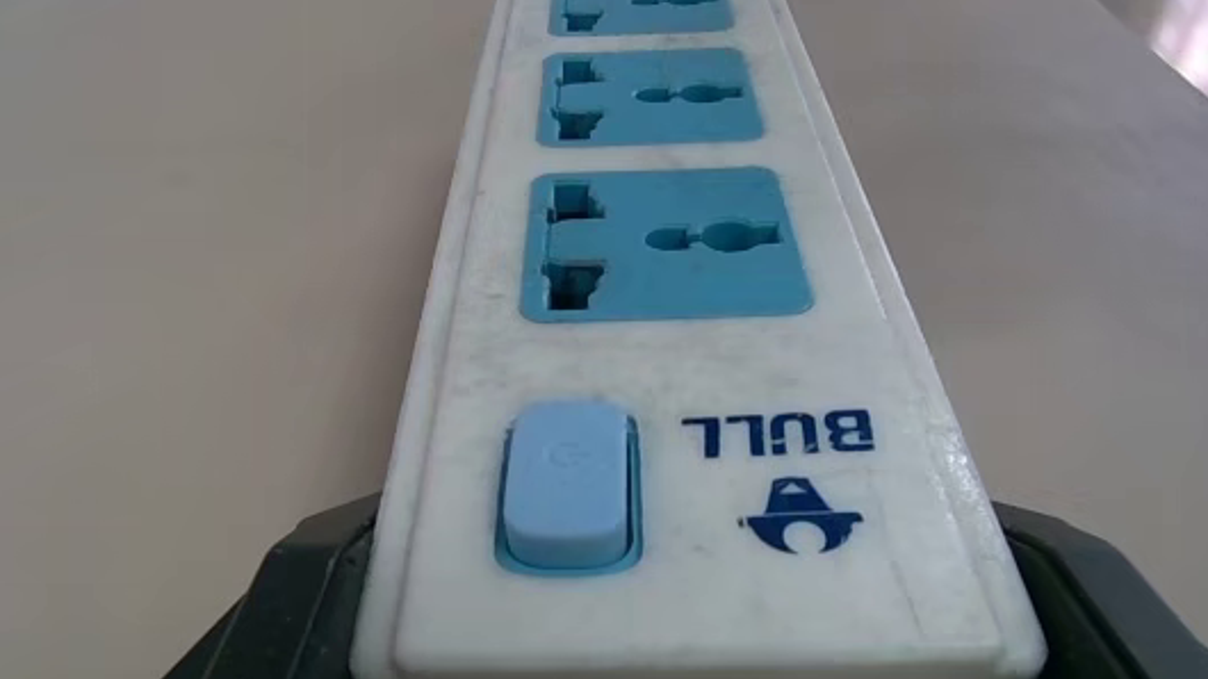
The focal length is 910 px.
Input: With only a small cloth at hand, which would be harder to cover completely, the switch or the power strip?
Output: the power strip
Input: If a label said the switch is shorter than the power strip, would the label be inaccurate?
Output: no
